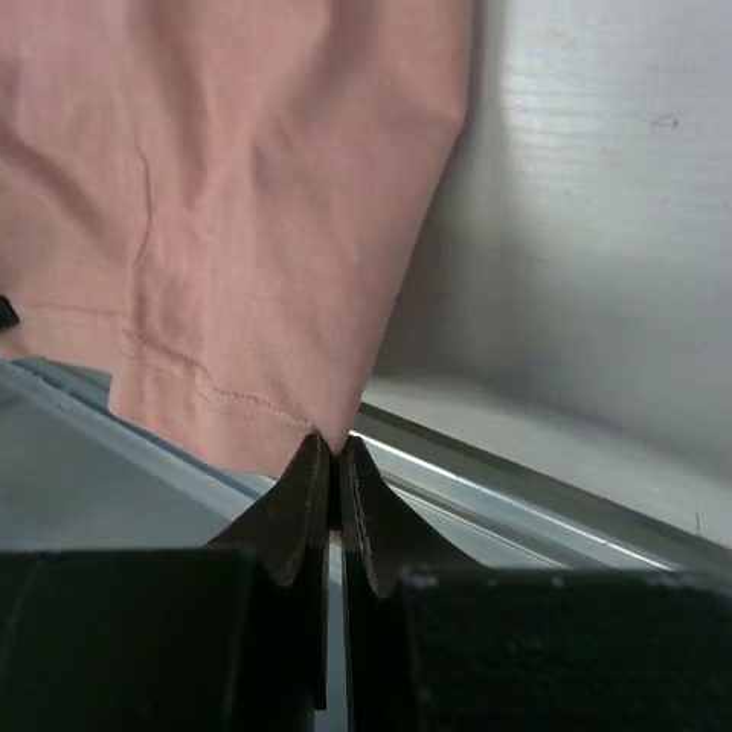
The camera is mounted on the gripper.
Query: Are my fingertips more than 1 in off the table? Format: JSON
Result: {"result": true}
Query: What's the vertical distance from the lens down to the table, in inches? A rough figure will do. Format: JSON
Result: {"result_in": 5}
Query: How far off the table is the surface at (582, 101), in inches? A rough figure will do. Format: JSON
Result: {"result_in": 0}
